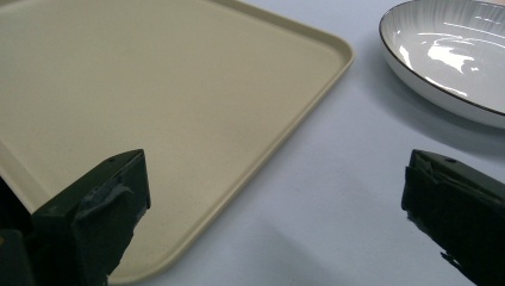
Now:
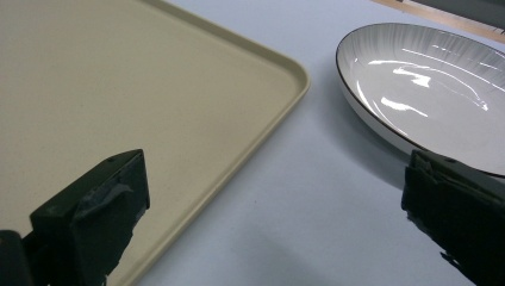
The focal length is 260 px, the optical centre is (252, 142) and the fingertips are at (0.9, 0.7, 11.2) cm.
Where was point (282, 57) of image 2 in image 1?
[327, 34]
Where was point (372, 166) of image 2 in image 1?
[422, 127]
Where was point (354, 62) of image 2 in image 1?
[397, 34]
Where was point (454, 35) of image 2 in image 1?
[498, 6]
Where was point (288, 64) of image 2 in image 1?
[333, 41]
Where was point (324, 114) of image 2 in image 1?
[370, 83]
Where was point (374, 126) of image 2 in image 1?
[422, 90]
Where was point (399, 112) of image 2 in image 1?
[446, 79]
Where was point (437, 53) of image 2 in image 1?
[480, 24]
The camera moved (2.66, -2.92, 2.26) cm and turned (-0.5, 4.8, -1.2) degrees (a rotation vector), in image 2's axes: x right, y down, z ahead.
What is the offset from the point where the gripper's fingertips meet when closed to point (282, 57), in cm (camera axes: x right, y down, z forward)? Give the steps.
Match in image 1: (327, 34)
Lens distortion: small
Without the rotation = (327, 34) rotated by (0.5, -4.8, 1.2) degrees = (306, 35)
Shift in x = 306 - 282 = 24 px
Pixels from centre = 306 - 252 = 54 px
Depth = (focal length * move right - pixels from centre * move ahead) / shift = (260 * 2.66 - 54 * 2.26) / 24 = (691.6 - 122.04) / 24 = 569.56 / 24 = 23.7 cm
Right of the camera = (x - centre x) * depth / focal length = (282 - 252) * 23.7 / 260 = 2.7 cm
Down from the camera = (y - centre y) * depth / focal length = (57 - 142) * 23.7 / 260 = -7.7 cm
From the fingertips = (right, down, depth) - fingertips = (2.7, -7.7, 23.7) - (0.9, 0.7, 11.2) = (1.8, -8.4, 12.5) cm
Is that point where the fingertips would close? no
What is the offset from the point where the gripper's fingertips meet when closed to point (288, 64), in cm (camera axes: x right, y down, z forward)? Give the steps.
Match in image 1: (333, 41)
Lens distortion: small
Without the rotation = (333, 41) rotated by (0.5, -4.8, 1.2) degrees = (312, 42)
Shift in x = 312 - 288 = 24 px
Pixels from centre = 312 - 252 = 60 px
Depth = (focal length * move right - pixels from centre * move ahead) / shift = (260 * 2.66 - 60 * 2.26) / 24 = (691.6 - 135.6) / 24 = 556 / 24 = 23.2 cm
Right of the camera = (x - centre x) * depth / focal length = (288 - 252) * 23.2 / 260 = 3.2 cm
Down from the camera = (y - centre y) * depth / focal length = (64 - 142) * 23.2 / 260 = -7.0 cm
From the fingertips = (right, down, depth) - fingertips = (3.2, -7.0, 23.2) - (0.9, 0.7, 11.2) = (2.3, -7.7, 12.0) cm
Is that point where the fingertips would close? no
